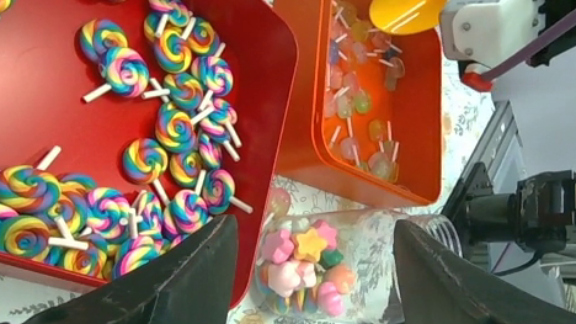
* **depth to the red tray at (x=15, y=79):** 230 millimeters
